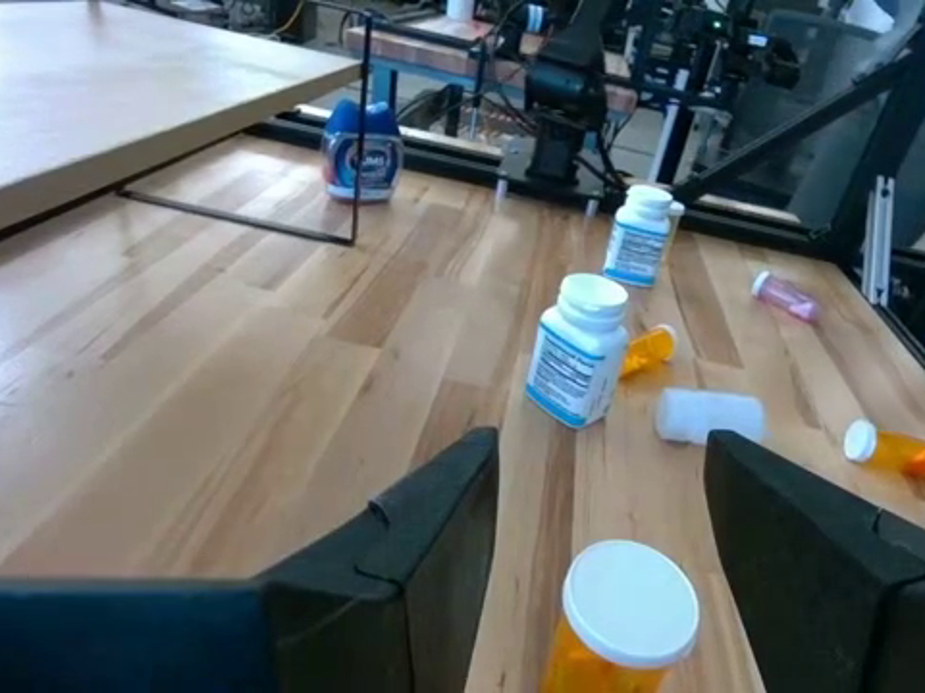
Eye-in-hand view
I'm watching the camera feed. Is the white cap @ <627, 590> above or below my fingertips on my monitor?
The white cap @ <627, 590> appears below the fingertips in the picture.
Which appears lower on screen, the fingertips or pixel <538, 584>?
Pixel <538, 584> is lower in the photo.
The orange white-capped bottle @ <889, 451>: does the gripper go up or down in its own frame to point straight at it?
The gripper should go down.
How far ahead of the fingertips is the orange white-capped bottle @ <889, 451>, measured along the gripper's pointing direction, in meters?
About 0.266 meters along the axis.
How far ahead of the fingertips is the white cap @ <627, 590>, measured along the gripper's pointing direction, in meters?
About 0.070 meters along the axis.
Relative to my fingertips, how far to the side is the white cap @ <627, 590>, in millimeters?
That's 13 millimeters to the right.
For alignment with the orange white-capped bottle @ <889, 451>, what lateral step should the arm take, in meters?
Should be 0.208 meters to the right.
